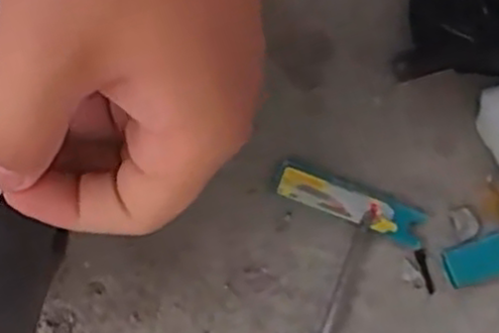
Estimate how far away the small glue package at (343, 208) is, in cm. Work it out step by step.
Endpoints: (277, 177), (421, 238)
Actual size: about 9.3 cm
Apparent size = sqrt((421 - 277)^2 + (238 - 177)^2) = 156 px
Focal length: about 740 px
Distance from the camera = focal length * actual size / apparent size = 740 * 9.3 / 156 = 44.1 cm
